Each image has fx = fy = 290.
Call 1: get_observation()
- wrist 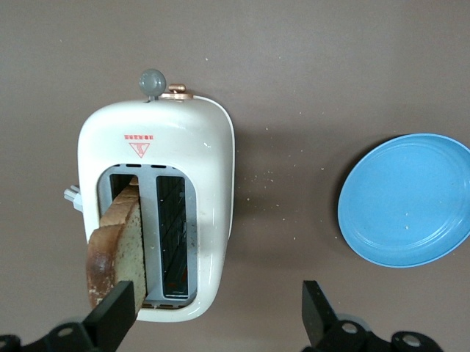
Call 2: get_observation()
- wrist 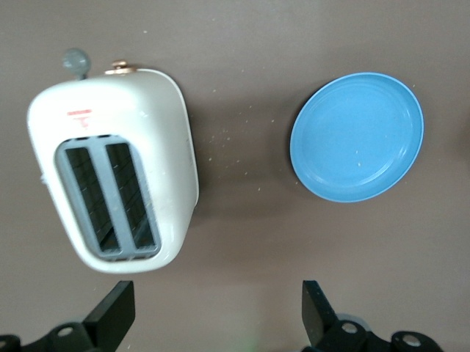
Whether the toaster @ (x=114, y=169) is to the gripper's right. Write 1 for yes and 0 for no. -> 0
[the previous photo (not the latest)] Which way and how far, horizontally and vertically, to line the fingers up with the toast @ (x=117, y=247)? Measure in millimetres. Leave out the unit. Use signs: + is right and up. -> (-79, 7)
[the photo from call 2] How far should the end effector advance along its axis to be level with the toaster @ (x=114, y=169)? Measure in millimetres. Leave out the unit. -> 141
